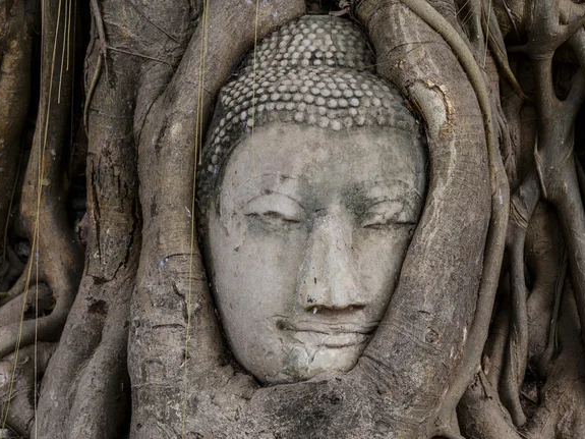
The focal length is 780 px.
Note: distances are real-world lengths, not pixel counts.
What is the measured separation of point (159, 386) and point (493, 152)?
110 centimetres

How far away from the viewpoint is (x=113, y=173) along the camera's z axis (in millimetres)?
2449

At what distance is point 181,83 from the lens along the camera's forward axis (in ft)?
7.27

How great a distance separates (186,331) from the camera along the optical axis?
2.06 m

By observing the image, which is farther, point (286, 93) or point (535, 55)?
point (535, 55)

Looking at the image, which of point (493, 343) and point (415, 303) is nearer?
point (415, 303)

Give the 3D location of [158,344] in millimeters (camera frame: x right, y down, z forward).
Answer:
(-352, 328, 2047)

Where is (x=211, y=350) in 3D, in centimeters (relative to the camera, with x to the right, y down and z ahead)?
(-22, 35, 207)

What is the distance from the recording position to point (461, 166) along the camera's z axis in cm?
202

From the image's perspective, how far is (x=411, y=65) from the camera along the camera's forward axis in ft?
6.78

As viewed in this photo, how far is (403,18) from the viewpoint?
2.11 m

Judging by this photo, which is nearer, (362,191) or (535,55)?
(362,191)

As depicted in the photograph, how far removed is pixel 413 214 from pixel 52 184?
1.35 metres

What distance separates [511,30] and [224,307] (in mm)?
1287

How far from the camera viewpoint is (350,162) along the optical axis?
2.01 meters

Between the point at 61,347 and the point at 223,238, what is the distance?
0.71 meters

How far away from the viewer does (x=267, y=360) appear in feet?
6.62

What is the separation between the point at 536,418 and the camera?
90.7 inches

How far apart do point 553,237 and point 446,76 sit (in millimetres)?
748

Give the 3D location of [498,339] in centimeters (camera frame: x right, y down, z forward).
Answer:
(63, 37, 239)

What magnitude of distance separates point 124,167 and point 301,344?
87 cm
